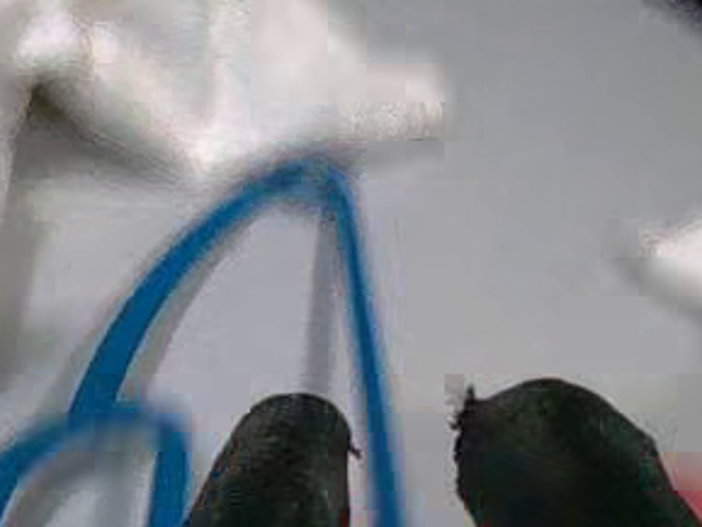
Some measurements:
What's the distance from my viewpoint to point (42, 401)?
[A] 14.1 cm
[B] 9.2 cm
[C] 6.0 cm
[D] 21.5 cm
D
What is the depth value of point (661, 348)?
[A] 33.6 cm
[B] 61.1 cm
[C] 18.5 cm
A
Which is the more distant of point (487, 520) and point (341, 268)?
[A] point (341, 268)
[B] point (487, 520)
A
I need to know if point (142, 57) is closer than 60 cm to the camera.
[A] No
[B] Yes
B
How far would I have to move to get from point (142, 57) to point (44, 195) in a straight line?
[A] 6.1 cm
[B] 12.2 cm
A
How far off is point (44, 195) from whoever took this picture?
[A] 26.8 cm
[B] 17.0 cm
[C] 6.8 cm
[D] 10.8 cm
A
